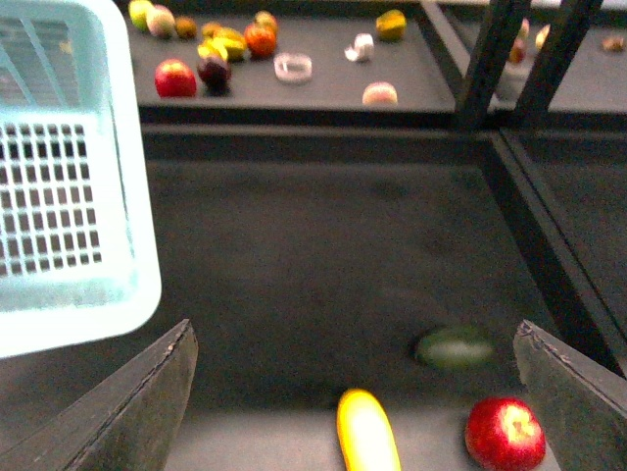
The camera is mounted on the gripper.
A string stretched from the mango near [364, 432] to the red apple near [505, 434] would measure 5.6 in.
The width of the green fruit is 2.1 in.
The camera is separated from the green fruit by 18.4 in.
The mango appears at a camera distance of 15.7 in.
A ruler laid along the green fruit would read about 3.8 in.
